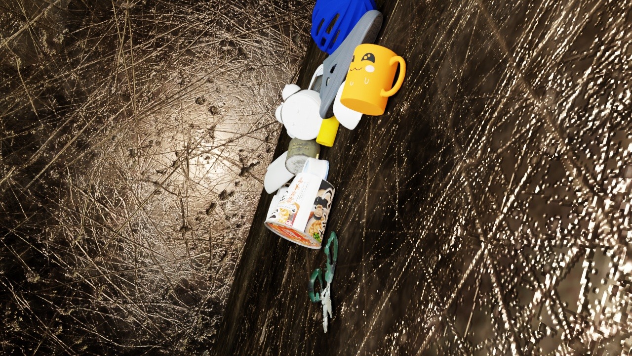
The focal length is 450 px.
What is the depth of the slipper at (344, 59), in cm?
101.7
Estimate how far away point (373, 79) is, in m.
0.72
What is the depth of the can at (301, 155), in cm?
124.9
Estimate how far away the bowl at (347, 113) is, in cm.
95.8
